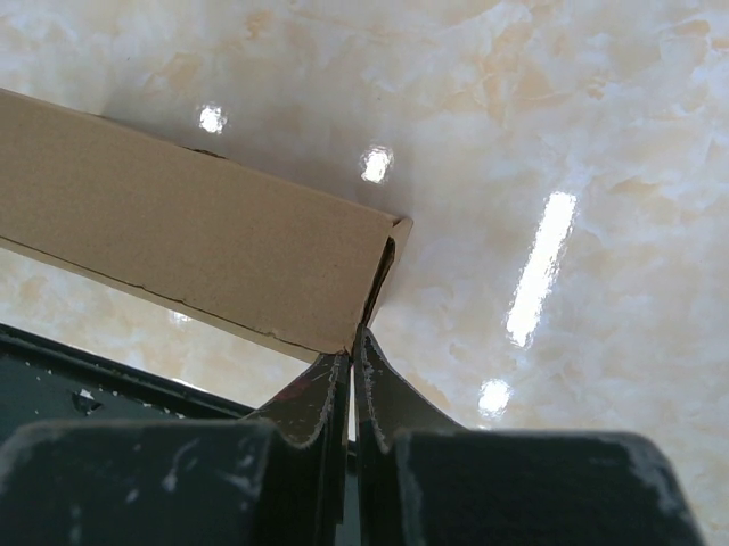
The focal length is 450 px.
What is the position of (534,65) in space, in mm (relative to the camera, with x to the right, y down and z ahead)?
(79, -99, 206)

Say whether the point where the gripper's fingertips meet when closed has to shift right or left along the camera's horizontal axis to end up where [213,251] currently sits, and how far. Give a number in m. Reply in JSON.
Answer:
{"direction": "left", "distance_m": 0.040}

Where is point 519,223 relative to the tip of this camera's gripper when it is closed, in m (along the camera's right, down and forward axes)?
(0.081, -0.047, 0.073)

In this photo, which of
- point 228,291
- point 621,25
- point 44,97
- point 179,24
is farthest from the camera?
point 44,97

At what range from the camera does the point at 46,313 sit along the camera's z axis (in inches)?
11.04

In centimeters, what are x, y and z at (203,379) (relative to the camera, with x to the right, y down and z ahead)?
(-9.8, 6.3, 27.1)

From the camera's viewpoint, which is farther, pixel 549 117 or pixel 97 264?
pixel 549 117

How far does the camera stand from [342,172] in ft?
0.758

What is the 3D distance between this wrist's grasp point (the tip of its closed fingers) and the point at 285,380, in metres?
0.127

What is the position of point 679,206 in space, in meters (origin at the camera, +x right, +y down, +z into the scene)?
(0.148, -0.033, 0.208)

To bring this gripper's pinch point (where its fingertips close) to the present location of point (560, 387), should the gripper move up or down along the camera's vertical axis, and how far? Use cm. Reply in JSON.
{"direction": "down", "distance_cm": 3.9}

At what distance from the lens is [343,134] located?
22.7cm

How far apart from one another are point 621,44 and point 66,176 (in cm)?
23.0

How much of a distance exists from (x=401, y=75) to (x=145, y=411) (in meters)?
0.250

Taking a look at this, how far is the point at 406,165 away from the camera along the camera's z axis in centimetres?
22.5

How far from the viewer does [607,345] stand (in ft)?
0.744

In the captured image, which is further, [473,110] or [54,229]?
[473,110]

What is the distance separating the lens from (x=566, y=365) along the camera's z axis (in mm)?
233

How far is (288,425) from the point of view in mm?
73

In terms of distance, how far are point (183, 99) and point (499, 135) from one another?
6.51 inches

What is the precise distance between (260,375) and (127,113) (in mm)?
166

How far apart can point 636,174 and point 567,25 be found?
0.248 feet

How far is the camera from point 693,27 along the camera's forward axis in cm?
19.3

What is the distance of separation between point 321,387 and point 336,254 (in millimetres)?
50

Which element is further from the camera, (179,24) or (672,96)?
(179,24)

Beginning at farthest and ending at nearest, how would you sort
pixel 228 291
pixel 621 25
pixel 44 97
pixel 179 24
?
pixel 44 97 > pixel 179 24 > pixel 621 25 > pixel 228 291

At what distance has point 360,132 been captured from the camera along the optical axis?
225 mm
